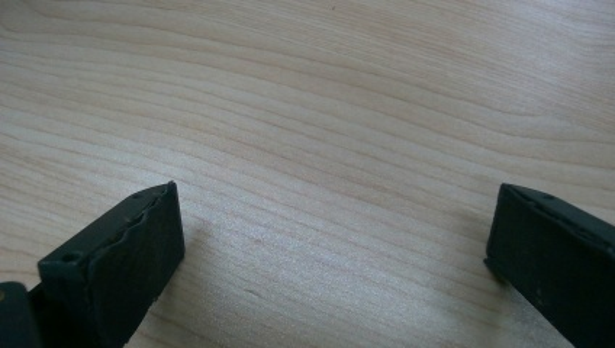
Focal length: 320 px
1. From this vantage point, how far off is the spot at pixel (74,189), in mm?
I'd say 108 mm.
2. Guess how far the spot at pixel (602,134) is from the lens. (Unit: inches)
The camera is 4.5 in from the spot at pixel (602,134).
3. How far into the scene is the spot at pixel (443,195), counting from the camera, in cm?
Looks like 10.5 cm.
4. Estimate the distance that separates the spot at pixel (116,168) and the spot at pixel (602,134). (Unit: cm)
Estimated: 17.6 cm.
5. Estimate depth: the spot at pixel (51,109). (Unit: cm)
About 12.3 cm.
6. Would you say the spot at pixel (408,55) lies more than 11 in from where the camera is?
Nope.
